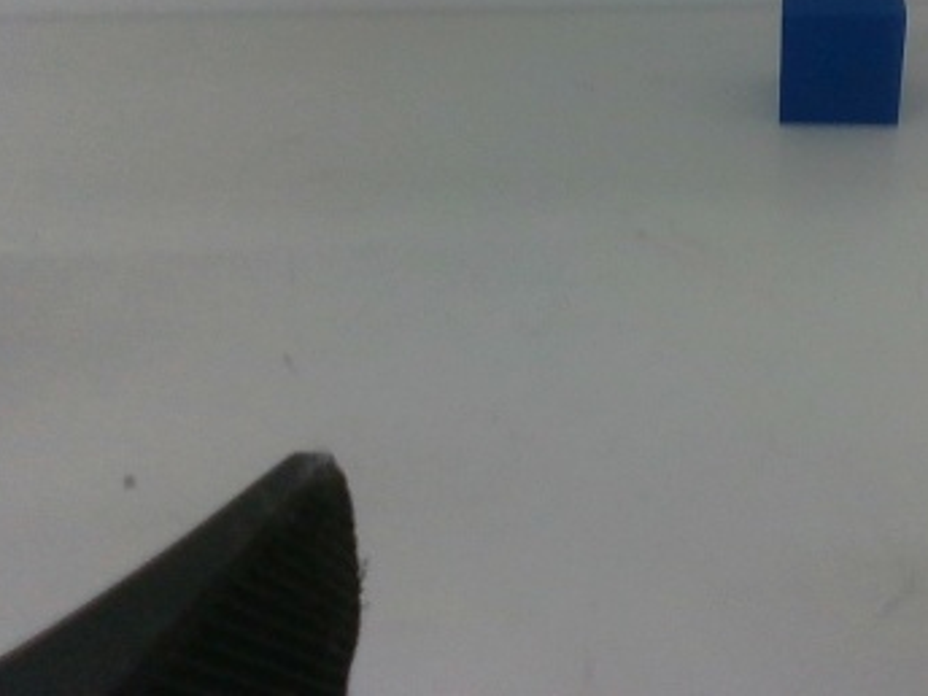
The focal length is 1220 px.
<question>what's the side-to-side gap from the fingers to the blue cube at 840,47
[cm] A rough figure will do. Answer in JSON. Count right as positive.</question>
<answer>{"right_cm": 7}</answer>
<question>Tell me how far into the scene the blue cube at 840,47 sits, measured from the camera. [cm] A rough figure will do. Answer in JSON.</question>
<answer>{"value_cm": 50}</answer>
